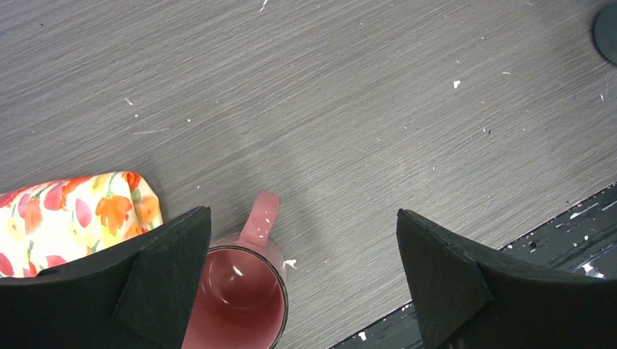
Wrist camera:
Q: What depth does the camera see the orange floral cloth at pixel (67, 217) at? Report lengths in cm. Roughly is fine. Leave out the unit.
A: 28
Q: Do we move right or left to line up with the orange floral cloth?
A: left
